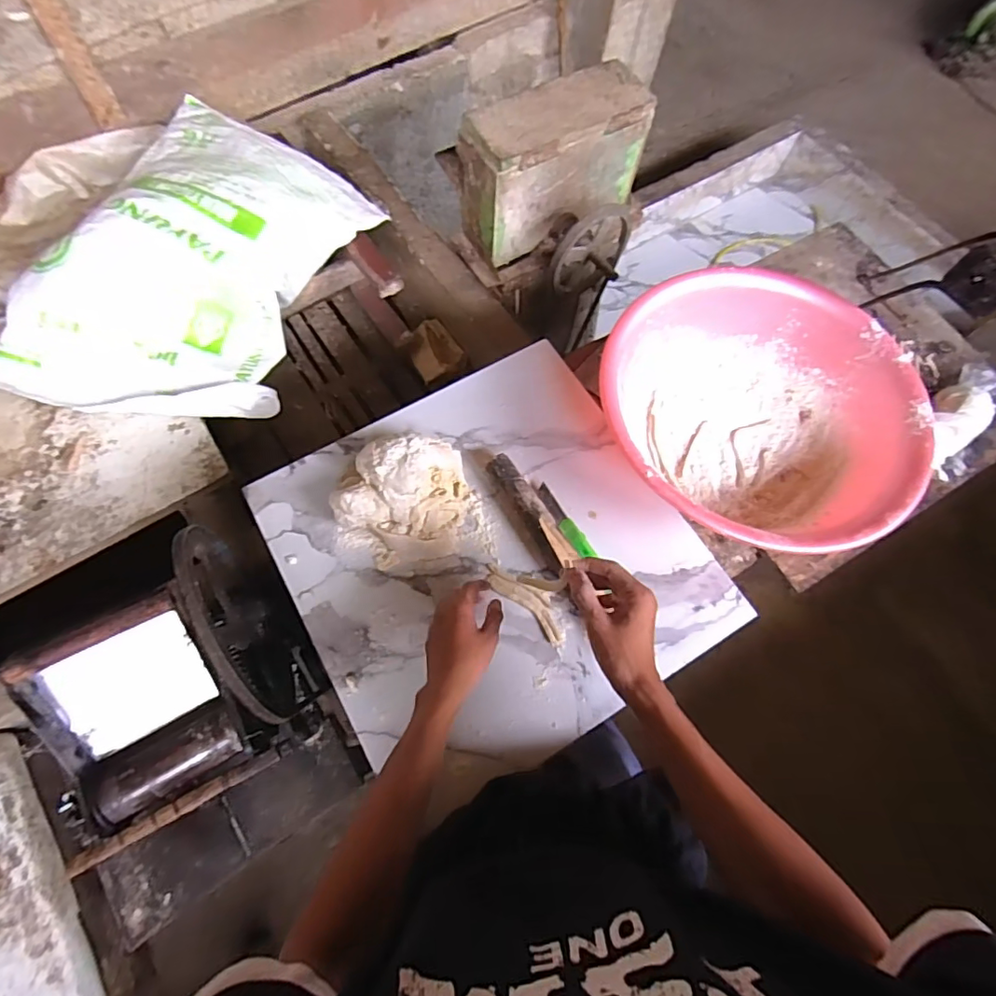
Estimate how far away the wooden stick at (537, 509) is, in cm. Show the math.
Edges: (493, 456), (567, 570)
Physical size ≈ 17.7 cm
Apparent size = sqrt((567 - 493)^2 + (570 - 456)^2) = 136 px
Focal length ≈ 540 px
Depth = focal length * physical size / apparent size = 540 * 17.7 / 136 = 70.3 cm
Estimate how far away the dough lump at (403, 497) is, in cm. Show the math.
Edges: (329, 503), (484, 503)
Physical size ≈ 19.7 cm
Apparent size = 484 - 329 = 155 px
Depth = focal length * physical size / apparent size = 540 * 19.7 / 155 = 68.6 cm
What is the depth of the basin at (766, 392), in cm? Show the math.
Edges: (600, 405), (932, 407)
Physical size ≈ 45.1 cm
Apparent size = sqrt((932 - 600)^2 + (407 - 405)^2) = 332 px
Depth = focal length * physical size / apparent size = 540 * 45.1 / 332 = 73.4 cm
